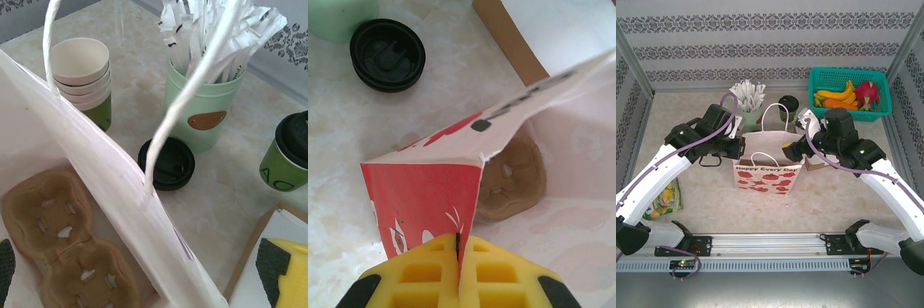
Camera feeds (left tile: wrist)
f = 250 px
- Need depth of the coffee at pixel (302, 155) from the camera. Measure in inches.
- 12.6 inches
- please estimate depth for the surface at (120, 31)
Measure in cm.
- 64.3 centimetres
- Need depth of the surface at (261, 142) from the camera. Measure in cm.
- 47.1 centimetres
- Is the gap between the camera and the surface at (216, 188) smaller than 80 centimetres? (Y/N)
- Y
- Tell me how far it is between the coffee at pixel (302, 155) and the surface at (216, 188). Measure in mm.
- 136 millimetres
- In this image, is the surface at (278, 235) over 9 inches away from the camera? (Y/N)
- Y
